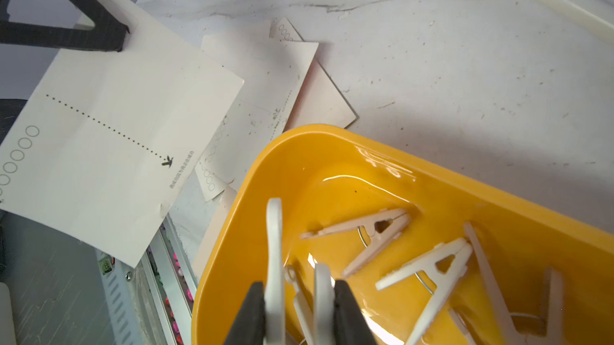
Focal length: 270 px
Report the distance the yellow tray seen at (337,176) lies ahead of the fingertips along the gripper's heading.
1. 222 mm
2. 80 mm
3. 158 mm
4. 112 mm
4
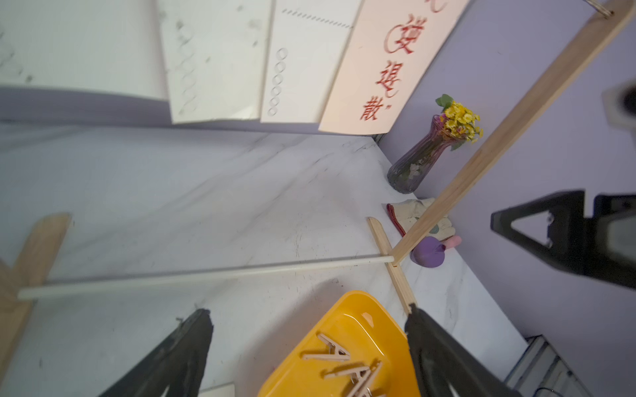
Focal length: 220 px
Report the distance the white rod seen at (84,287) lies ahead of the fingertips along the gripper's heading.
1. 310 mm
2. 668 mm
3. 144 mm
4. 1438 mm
3
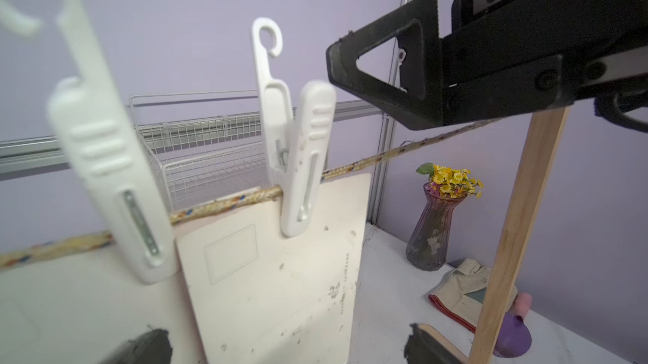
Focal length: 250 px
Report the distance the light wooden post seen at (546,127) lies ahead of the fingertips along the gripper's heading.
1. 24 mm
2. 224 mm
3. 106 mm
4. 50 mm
2
